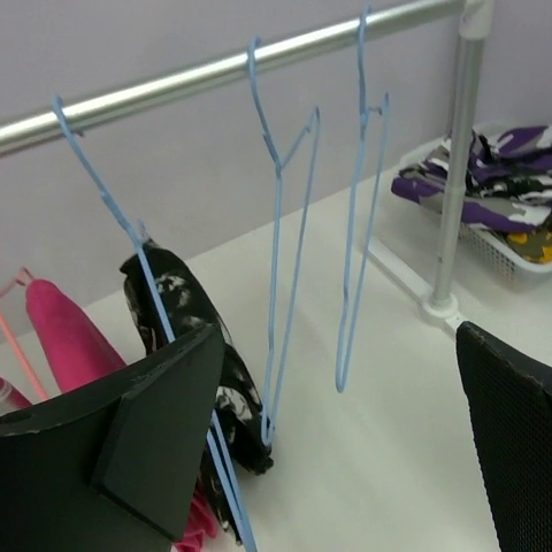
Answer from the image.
How much more must the gripper move forward for its fingers to be level with the metal rod located at (470,48)? Use a full sentence. Answer: For the fingertips to be even with the metal rod located at (470,48), the arm must advance 325mm.
The metal rod located at (470,48), left of the hand or right of it? Use a full sentence. Answer: The metal rod located at (470,48) is positioned to the gripper's right.
